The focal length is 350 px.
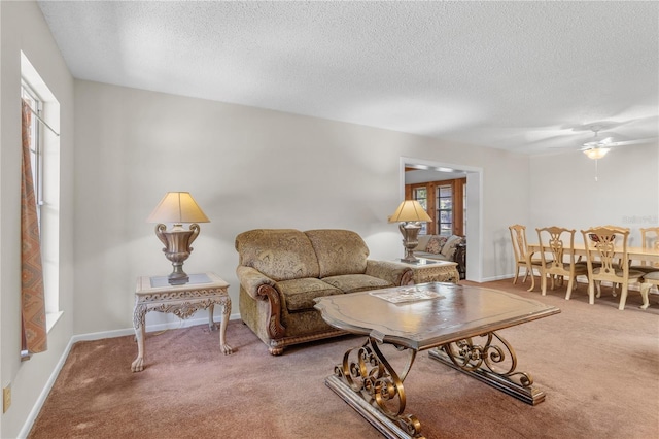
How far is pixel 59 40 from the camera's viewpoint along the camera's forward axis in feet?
8.29

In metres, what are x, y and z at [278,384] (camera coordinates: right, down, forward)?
(-0.34, 1.10, 2.34)

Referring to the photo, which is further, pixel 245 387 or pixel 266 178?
pixel 266 178

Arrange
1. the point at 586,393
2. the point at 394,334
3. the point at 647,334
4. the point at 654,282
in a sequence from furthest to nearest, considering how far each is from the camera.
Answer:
the point at 654,282, the point at 647,334, the point at 586,393, the point at 394,334

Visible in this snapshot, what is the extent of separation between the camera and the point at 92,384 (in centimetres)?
233

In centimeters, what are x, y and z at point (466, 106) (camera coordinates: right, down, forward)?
(155, -127, 396)

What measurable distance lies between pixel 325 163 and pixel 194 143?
5.19 ft

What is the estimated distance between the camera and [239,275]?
3.23 metres

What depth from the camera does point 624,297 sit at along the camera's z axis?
4.26 m

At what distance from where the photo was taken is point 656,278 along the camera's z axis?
4.26 meters

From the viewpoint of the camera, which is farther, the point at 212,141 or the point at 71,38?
the point at 212,141

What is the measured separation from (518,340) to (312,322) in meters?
1.87

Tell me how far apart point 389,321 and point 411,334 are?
0.22 meters

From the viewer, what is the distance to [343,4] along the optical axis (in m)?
2.12

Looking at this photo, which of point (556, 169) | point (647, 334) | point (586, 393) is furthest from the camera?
point (556, 169)

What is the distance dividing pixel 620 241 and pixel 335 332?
17.7 feet

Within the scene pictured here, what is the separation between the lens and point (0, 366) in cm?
150

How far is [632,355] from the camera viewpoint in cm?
285

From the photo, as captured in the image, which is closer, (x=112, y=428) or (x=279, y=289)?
(x=112, y=428)

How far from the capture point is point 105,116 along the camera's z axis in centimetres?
328

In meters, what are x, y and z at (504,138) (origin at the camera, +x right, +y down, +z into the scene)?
(2.70, -1.25, 5.44)

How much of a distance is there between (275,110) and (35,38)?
91.5 inches

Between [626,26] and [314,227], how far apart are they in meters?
3.26
